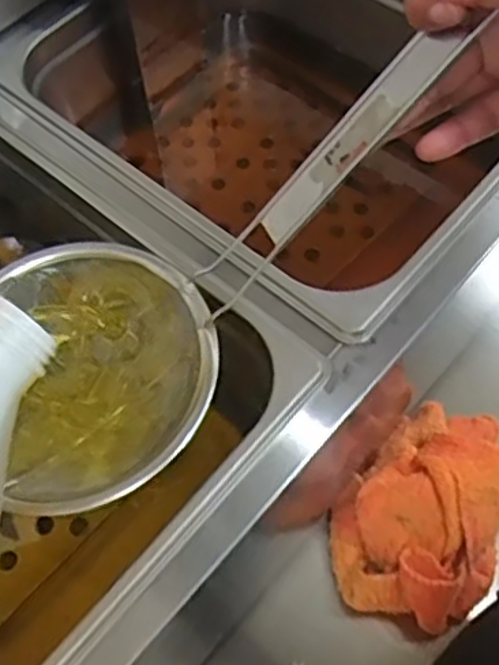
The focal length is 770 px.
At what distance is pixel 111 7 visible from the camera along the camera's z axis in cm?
52.8

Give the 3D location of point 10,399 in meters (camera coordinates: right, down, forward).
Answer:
(-0.093, 0.026, 0.301)

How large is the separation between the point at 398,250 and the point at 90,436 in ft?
0.917

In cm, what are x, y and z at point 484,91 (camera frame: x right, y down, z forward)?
(9.9, -10.2, 32.1)

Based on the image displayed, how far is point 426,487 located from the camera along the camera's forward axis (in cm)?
47.5

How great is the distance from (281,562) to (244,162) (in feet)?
0.968

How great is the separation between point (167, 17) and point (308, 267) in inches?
8.43

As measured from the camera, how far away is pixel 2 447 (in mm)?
301

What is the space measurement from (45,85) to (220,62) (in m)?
0.193

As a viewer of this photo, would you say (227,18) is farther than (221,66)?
No

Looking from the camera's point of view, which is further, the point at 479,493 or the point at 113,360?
the point at 479,493

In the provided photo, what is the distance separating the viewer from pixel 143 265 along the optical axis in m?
0.391

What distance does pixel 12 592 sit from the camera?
0.447m

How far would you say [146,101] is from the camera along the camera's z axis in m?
0.596

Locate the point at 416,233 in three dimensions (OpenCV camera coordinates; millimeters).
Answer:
(120, -71, 552)

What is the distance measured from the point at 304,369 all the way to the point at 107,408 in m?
0.102

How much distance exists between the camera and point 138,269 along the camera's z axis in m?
0.391

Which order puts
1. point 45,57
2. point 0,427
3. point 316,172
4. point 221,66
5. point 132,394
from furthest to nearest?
point 221,66, point 45,57, point 132,394, point 316,172, point 0,427

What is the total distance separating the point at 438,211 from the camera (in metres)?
0.550

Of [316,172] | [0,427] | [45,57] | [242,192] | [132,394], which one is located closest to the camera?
[0,427]

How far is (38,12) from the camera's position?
52.3 cm

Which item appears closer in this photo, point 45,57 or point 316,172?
point 316,172
